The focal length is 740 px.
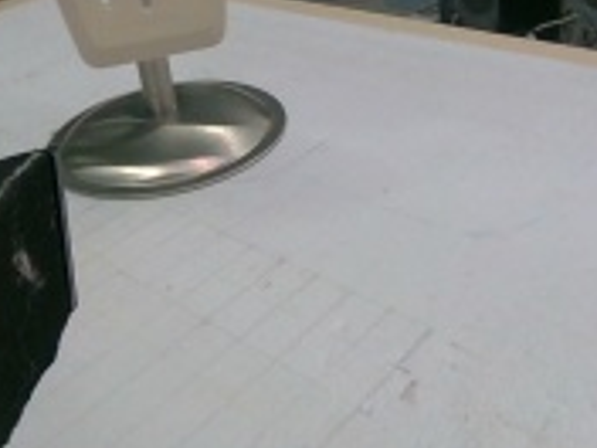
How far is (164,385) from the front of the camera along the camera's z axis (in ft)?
0.924

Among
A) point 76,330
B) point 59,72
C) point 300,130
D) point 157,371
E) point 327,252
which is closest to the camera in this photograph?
point 157,371

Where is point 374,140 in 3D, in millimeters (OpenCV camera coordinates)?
(43, -48, 417)

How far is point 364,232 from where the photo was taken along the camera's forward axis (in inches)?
13.68

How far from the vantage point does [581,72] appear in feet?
1.520

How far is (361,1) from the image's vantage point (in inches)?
104.18

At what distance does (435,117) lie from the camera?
0.433 m

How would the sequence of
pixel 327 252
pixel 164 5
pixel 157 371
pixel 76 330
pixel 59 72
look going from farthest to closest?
1. pixel 59 72
2. pixel 164 5
3. pixel 327 252
4. pixel 76 330
5. pixel 157 371

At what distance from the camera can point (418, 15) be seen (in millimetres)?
2480

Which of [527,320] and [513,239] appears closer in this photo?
[527,320]

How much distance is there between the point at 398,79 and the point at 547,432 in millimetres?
287

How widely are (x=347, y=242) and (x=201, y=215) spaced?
3.09 inches

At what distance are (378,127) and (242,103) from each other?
3.60 inches

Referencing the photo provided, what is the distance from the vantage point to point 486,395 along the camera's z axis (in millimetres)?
262

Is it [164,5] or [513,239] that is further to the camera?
[164,5]

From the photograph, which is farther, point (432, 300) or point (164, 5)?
point (164, 5)

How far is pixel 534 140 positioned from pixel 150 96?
0.221 metres

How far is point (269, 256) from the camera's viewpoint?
34.0 centimetres

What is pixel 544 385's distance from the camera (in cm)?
26.3

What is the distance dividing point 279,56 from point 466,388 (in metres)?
0.338

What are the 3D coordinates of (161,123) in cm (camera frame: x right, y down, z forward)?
(-8.3, -6.1, 44.4)

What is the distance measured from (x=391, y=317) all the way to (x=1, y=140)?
0.981 ft

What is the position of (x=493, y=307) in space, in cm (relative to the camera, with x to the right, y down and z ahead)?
(7.7, 3.2, 29.8)
